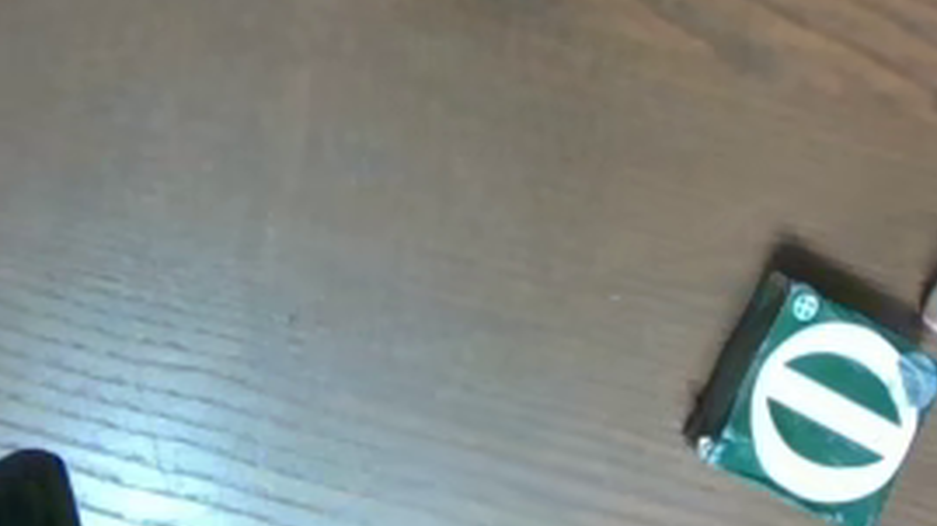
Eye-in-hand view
### 13 centimeters of clearance, enough for the green packet? Write 1 for yes and 0 for no.
1

### Camera-to-green packet range? A rough figure will do.
35 centimeters

